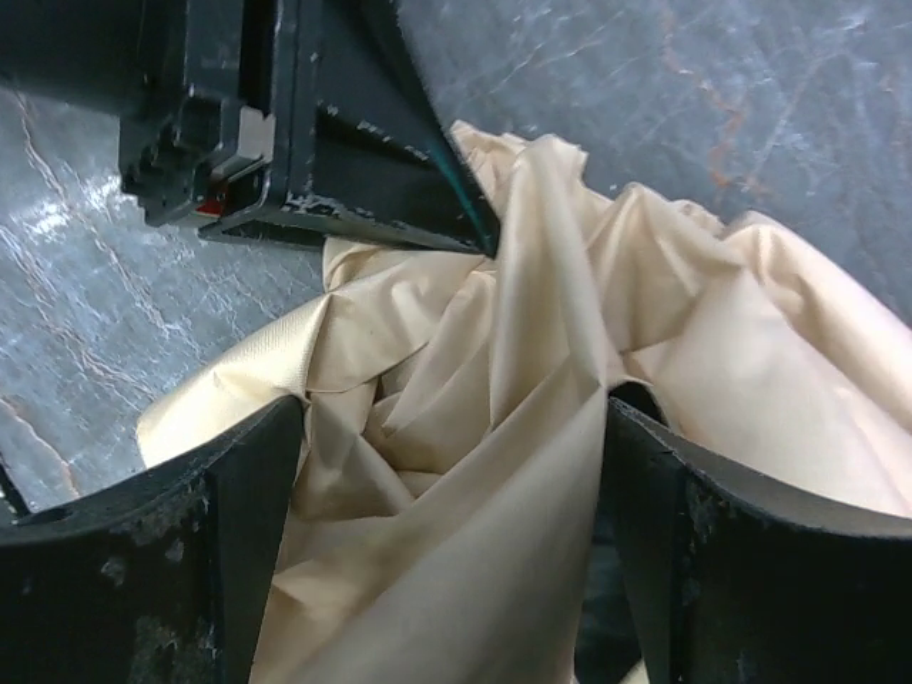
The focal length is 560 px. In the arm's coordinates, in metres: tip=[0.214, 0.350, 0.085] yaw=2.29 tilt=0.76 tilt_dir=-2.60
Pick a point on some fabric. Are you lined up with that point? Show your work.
Fabric: pixel (453, 374)
Spot straight below the gripper: (433, 391)
Error right in the picture ≈ 0.006 m
Error up in the picture ≈ 0.005 m
Picture right, in the arm's axes = (cos(yaw), sin(yaw)) = (cos(2.29), sin(2.29)) = (-0.659, 0.752)
Picture up, in the arm's axes = (-sin(yaw), cos(yaw)) = (-0.752, -0.659)
Move = error right × picture right + error up × picture up = 0.006 × (-0.659, 0.752) + 0.005 × (-0.752, -0.659) = (-0.008, 0.001) m
Target = tip + move = (0.214, 0.350) + (-0.008, 0.001) = (0.206, 0.351) m
Length of the move = √((-0.008)² + 0.001²) = 0.008 m
Lined up (within 0.02 m)? 0.008 < 0.02, so yes
